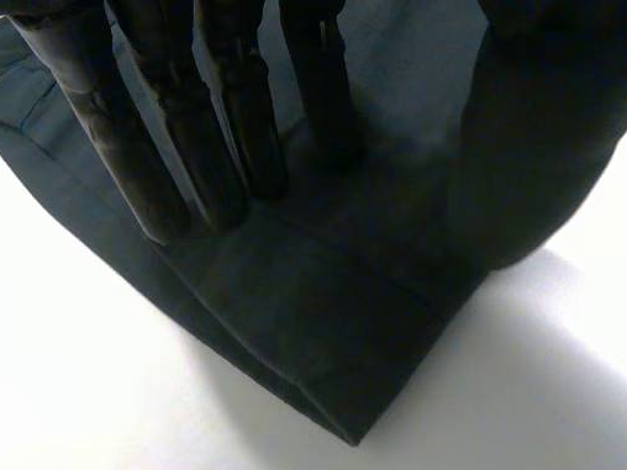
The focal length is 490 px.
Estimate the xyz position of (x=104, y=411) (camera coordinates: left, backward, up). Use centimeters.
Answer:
(9.9, -22.4, -8.4)

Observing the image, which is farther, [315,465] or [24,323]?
[24,323]

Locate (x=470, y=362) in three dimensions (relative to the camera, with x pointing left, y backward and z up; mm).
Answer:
(-59, -179, -48)

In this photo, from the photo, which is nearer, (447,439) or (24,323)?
(447,439)

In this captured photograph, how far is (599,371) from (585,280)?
35 millimetres

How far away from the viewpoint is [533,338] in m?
0.178

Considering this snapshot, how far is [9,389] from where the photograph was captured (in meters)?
0.247

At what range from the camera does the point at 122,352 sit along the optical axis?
0.780 ft

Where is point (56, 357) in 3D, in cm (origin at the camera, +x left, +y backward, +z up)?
(13.5, -24.9, -6.4)

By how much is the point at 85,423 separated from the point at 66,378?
0.096 feet

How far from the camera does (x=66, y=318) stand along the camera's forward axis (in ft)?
0.852

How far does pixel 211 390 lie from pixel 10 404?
11.6 cm

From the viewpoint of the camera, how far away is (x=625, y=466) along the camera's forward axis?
15.1cm

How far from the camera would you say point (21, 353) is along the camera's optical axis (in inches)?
10.11

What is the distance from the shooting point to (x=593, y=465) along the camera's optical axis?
0.154m

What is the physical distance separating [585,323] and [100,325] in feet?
0.739

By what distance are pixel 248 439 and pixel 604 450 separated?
0.427 ft

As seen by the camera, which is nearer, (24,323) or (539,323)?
(539,323)

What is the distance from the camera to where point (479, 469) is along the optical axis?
6.36 inches

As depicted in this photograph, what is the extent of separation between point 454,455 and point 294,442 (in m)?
0.062

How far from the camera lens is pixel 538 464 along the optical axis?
0.518 feet
